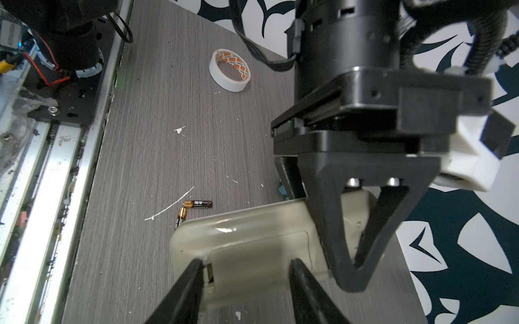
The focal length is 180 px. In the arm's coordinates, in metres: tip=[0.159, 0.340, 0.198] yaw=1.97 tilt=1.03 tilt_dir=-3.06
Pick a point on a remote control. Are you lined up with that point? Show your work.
Remote control: pixel (246, 241)
Going straight down, the gripper lands at: (243, 267)
Gap right in the picture ≈ 0.001 m
Gap up in the picture ≈ 0.012 m
Picture right, in the arm's axes = (cos(yaw), sin(yaw)) = (cos(1.97), sin(1.97)) = (-0.389, 0.921)
Picture up, in the arm's axes = (-sin(yaw), cos(yaw)) = (-0.921, -0.389)
Move = gap right × picture right + gap up × picture up = 0.001 × (-0.389, 0.921) + 0.012 × (-0.921, -0.389) = (-0.011, -0.004) m
New position = tip + move = (0.159, 0.340) + (-0.011, -0.004) = (0.148, 0.336) m
Distance to move = √((-0.011)² + (-0.004)²) = 0.012 m
Lined up (within 0.02 m)? 0.012 < 0.02, so yes
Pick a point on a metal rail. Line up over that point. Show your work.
Metal rail: pixel (70, 157)
Going straight down, the gripper lands at: (243, 267)
Gap right in the picture ≈ -0.153 m
Gap up in the picture ≈ 0.117 m
Picture right, in the arm's axes = (cos(yaw), sin(yaw)) = (cos(1.97), sin(1.97)) = (-0.389, 0.921)
Picture up, in the arm's axes = (-sin(yaw), cos(yaw)) = (-0.921, -0.389)
Move = gap right × picture right + gap up × picture up = -0.153 × (-0.389, 0.921) + 0.117 × (-0.921, -0.389) = (-0.048, -0.186) m
New position = tip + move = (0.159, 0.340) + (-0.048, -0.186) = (0.111, 0.154) m
Distance to move = √((-0.048)² + (-0.186)²) = 0.192 m
Lined up before moving (within 0.02 m)? 0.192 ≥ 0.02, so no
